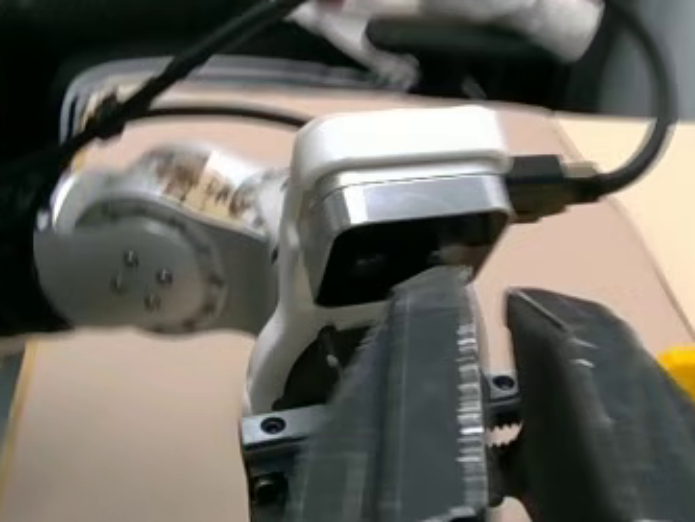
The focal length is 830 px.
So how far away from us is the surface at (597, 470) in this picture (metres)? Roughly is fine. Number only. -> 0.06
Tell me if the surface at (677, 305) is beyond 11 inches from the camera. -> Yes.
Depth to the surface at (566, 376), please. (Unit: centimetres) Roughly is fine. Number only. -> 7
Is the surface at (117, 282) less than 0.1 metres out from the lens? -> No.
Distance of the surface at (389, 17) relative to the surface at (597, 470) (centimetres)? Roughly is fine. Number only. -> 101
